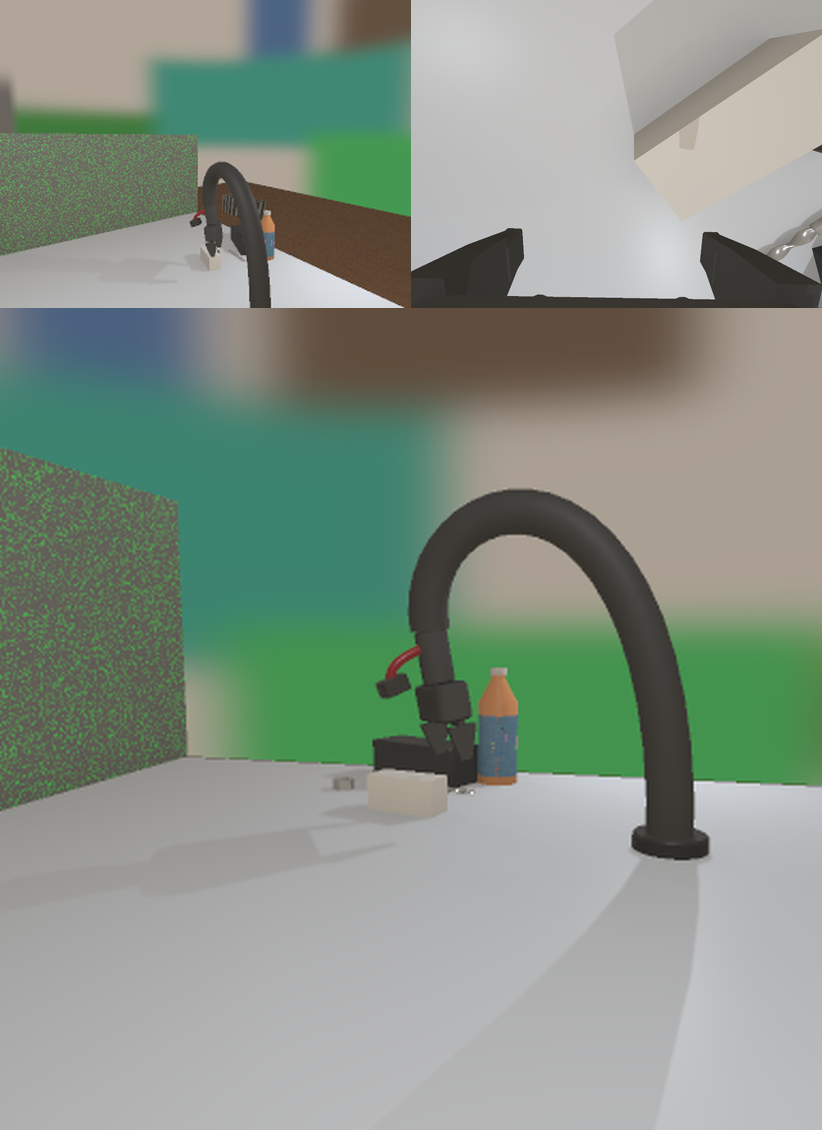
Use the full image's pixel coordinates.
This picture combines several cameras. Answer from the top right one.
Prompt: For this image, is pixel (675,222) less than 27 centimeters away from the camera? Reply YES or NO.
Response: YES

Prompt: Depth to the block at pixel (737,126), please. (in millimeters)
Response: 124 millimeters

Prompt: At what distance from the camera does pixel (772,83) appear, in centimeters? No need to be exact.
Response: 12 centimeters

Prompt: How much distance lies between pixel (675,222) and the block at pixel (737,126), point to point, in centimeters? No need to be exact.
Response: 12 centimeters

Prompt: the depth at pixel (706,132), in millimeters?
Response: 127 millimeters

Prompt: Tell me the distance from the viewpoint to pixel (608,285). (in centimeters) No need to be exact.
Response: 25 centimeters

